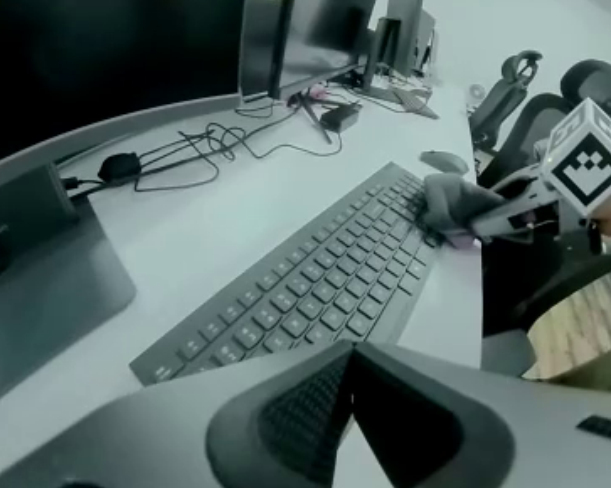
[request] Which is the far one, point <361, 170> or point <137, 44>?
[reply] Probably point <361, 170>.
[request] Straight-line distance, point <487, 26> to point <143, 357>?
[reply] Somewhere around 377.8 centimetres.
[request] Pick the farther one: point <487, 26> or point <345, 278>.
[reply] I think point <487, 26>.
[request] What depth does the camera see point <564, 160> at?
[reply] I'd estimate 14.4 centimetres.
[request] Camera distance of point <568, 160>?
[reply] Close to 14.1 centimetres.
